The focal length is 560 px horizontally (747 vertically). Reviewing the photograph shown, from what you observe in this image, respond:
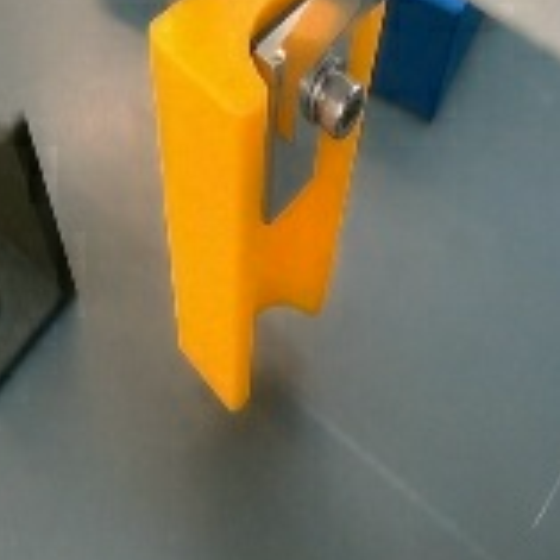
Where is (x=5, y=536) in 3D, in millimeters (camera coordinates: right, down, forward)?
(-95, 67, 184)

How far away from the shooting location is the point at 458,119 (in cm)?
29.1

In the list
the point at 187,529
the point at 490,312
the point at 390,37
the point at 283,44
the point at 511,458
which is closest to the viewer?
the point at 283,44

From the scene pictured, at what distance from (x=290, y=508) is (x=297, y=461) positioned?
1.3 cm

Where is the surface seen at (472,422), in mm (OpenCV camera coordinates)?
(71, 40, 216)

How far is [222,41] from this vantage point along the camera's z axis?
0.129m

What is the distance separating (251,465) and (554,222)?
0.162 metres

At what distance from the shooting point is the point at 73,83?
0.289 meters

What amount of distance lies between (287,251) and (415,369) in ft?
0.233

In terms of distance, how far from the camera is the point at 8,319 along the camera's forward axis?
0.703 feet

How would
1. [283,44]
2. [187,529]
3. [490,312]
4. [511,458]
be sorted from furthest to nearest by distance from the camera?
1. [490,312]
2. [511,458]
3. [187,529]
4. [283,44]

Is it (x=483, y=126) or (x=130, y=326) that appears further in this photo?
(x=483, y=126)

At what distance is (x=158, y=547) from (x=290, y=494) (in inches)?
1.88

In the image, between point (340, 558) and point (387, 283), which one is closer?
point (340, 558)

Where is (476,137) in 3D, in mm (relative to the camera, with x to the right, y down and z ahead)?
(96, -53, 285)

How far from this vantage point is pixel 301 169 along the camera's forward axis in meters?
0.149

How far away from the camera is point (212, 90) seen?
0.123m

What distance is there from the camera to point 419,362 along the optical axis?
0.743 ft

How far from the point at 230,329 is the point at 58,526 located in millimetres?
83

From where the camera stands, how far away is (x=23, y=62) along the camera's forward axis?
0.966 ft

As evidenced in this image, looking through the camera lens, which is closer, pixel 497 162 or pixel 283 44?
pixel 283 44

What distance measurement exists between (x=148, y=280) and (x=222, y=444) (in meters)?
0.065

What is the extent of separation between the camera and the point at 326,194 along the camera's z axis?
176 mm
